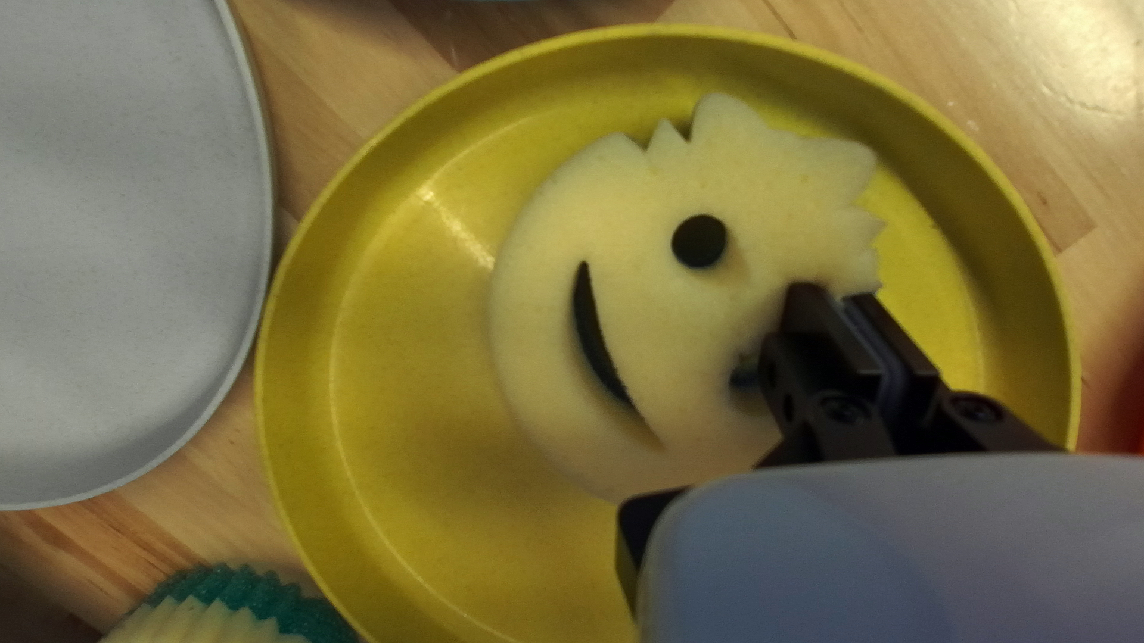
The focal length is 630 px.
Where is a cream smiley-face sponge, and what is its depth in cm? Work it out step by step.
Location: (669, 233)
Opposite edges: (558, 466), (776, 129)
Span in pixels = √((776 − 558)² + (466 − 129)²) = 401 px
True span ≈ 10.5 cm
Distance = focal length × true span ÷ span in pixels = 630 × 10.5 ÷ 401 = 16.5 cm
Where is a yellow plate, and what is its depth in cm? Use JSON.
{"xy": [454, 543], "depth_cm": 24.2}
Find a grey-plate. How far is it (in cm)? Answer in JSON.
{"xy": [137, 195], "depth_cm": 20.5}
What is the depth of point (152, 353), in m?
0.226
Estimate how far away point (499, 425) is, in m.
0.224
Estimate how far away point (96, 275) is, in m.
0.216
